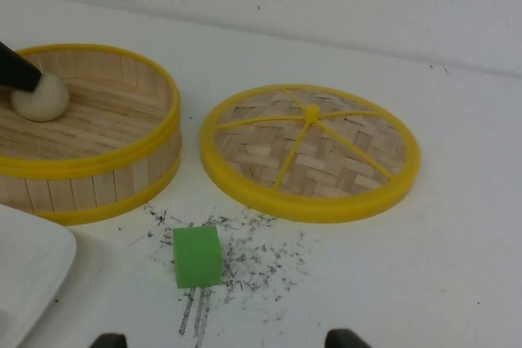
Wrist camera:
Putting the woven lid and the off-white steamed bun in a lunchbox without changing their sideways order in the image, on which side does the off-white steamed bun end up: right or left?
Left.
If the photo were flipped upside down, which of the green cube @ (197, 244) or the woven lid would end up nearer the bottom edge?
The woven lid.
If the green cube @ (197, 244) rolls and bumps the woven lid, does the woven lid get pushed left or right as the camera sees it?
Right.
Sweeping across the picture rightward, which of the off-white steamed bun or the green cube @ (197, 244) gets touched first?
The off-white steamed bun.
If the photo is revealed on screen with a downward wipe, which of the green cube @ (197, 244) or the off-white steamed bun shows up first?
The off-white steamed bun.
